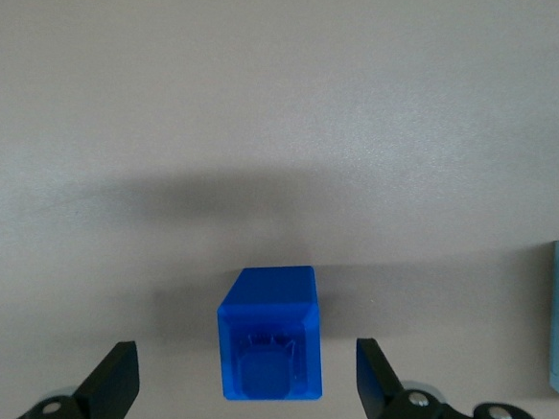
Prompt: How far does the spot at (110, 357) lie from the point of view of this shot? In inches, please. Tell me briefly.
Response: It's 4.9 inches away.

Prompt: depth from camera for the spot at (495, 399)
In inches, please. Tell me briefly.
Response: The depth is 9.2 inches.

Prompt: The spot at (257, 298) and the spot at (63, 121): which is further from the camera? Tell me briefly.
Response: The spot at (63, 121) is deeper.

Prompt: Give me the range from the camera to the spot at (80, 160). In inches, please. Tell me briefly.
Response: Roughly 9.2 inches.

